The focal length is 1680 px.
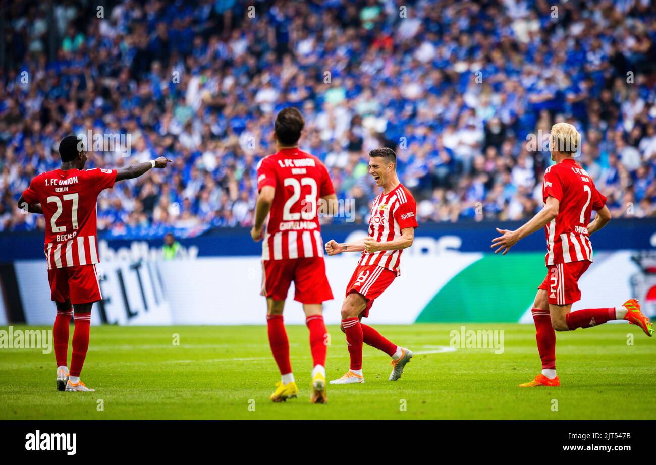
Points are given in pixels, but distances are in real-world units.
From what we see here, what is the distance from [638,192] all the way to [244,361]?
649 inches

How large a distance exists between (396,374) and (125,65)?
34.8 meters

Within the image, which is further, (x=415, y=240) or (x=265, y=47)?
(x=265, y=47)

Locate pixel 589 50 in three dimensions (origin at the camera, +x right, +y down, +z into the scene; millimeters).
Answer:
(6544, -4550, 41906)

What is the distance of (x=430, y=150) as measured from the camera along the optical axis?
40.7 m

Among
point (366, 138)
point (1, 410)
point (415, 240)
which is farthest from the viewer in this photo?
point (366, 138)

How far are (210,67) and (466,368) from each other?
30.6m

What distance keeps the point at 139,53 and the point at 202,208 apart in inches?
404

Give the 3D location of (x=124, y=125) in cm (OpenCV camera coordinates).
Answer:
(-582, -306, 4800)

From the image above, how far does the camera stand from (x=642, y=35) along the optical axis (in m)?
41.5

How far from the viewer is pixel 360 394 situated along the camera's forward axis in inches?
591

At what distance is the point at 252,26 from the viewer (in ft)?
165

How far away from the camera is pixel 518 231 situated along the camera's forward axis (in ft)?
47.3

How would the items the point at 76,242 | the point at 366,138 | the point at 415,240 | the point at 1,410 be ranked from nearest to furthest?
1. the point at 1,410
2. the point at 76,242
3. the point at 415,240
4. the point at 366,138

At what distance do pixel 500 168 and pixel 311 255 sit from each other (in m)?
25.6

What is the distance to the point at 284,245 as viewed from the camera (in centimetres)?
1355

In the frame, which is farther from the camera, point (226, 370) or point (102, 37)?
point (102, 37)

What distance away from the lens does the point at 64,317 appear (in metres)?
16.7

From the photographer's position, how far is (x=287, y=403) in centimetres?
1364

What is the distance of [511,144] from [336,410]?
27.1m

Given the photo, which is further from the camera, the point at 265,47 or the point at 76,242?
the point at 265,47

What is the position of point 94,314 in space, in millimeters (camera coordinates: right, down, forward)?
(-5093, 1800, 36562)

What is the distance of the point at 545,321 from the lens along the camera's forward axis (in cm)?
1591
